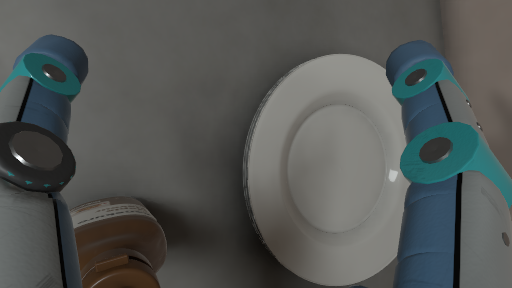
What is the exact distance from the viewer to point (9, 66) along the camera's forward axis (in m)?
0.28

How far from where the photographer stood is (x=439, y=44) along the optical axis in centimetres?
52.1

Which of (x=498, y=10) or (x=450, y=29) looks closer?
(x=498, y=10)

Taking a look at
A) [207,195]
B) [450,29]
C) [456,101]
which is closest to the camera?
[456,101]

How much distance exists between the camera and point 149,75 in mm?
327

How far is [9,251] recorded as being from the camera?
0.05 metres

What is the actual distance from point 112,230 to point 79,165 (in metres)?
0.12

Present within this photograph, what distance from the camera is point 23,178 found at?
0.05 meters

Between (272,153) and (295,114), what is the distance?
0.05m

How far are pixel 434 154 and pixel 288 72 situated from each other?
1.039 ft

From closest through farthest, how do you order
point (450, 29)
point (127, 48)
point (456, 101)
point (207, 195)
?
point (456, 101), point (127, 48), point (207, 195), point (450, 29)

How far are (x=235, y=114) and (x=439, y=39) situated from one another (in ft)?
1.21

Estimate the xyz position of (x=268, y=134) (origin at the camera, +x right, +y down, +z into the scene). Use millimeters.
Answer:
(13, -10, 346)

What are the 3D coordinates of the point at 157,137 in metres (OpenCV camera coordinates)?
(-0.097, -0.006, 0.331)

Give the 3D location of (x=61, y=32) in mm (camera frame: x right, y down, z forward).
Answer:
(-171, -98, 294)

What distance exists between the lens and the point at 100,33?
30.8cm

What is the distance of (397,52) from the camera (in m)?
0.10

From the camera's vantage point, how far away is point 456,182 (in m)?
0.06

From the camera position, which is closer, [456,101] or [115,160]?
[456,101]

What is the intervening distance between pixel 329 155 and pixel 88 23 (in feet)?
0.94

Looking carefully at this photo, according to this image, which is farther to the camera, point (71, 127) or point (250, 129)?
point (250, 129)

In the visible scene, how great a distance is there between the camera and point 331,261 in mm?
385

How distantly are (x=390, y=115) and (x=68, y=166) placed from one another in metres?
0.42
